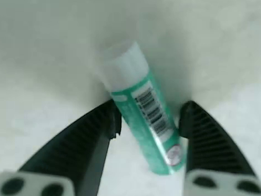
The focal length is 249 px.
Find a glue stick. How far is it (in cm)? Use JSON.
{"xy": [138, 93], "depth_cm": 12.3}
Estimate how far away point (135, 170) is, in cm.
16.2
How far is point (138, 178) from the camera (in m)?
0.165
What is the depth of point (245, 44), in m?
0.130
